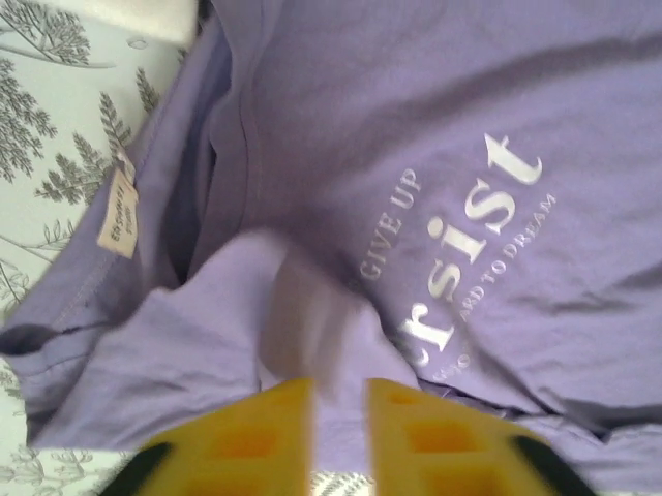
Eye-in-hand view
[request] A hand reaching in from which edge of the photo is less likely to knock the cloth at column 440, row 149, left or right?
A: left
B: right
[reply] A
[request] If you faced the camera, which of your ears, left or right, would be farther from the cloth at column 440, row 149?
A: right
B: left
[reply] A
